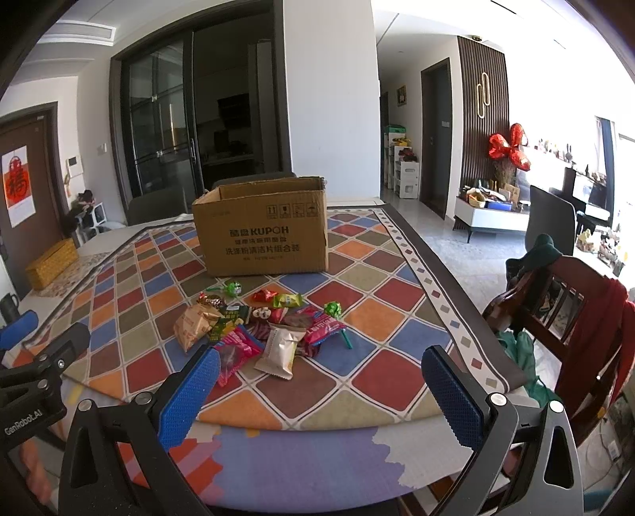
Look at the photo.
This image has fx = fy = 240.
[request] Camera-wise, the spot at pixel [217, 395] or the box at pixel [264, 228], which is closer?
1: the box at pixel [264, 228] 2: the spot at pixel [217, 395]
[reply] 2
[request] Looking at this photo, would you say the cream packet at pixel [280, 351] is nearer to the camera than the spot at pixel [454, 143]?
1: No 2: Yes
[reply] 2
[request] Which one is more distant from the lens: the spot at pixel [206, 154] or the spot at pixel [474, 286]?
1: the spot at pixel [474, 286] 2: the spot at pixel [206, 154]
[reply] 2
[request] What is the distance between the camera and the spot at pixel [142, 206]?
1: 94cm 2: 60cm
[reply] 1
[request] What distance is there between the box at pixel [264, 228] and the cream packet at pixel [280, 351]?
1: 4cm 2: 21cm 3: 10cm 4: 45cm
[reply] 2
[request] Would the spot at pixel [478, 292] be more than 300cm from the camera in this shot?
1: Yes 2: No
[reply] 2
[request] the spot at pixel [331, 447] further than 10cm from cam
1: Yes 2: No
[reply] 1
